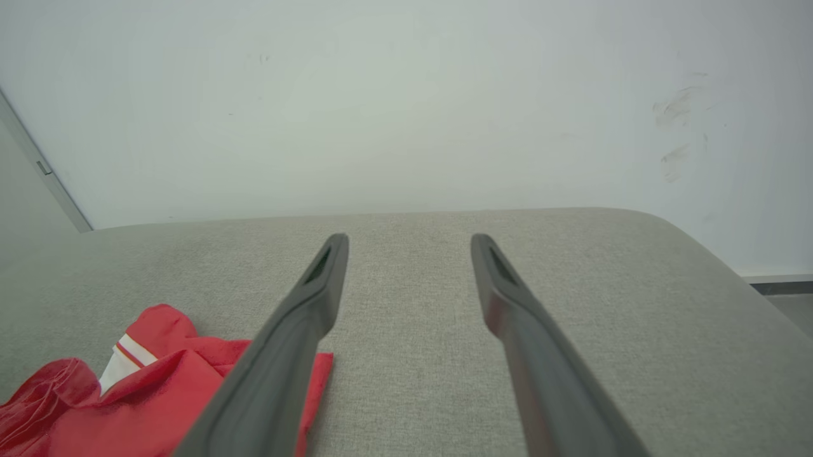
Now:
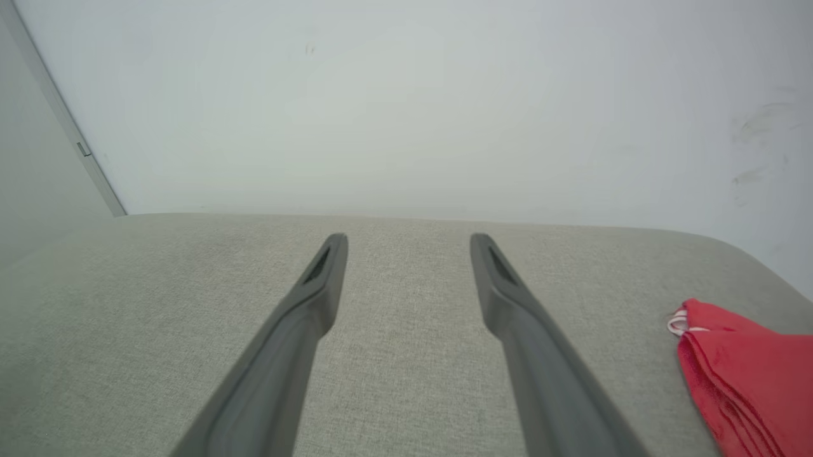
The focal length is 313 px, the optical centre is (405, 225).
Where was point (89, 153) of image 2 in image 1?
[50, 172]
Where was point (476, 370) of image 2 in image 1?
[418, 337]
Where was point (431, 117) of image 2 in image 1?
[385, 117]
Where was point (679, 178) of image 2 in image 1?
[613, 160]
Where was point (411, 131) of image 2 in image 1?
[368, 131]
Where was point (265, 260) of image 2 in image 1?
[231, 261]
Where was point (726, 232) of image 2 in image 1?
[659, 206]
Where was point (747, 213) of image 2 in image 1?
[676, 188]
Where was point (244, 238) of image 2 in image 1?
[211, 243]
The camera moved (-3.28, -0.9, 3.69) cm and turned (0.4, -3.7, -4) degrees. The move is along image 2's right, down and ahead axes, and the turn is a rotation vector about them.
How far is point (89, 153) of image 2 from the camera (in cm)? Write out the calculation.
In image 1: (50, 172)
Lens distortion: too large to triangulate
Depth by eye ~ 76.8 cm
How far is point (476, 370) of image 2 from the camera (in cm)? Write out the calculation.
In image 1: (418, 337)
Lens distortion: small
With the camera's turn undone = (418, 337) rotated by (-0.4, 3.7, 4) degrees = (430, 341)
Shift in x = 430 - 476 = -46 px
Pixels from centre = 430 - 405 = 25 px
Depth = (focal length * move right - pixels from centre * move ahead) / shift = (313 * (-3.28) - 25 * 3.69) / (-46) = (-1026.64 - 92.25) / (-46) = -1118.89 / (-46) = 24.3 cm
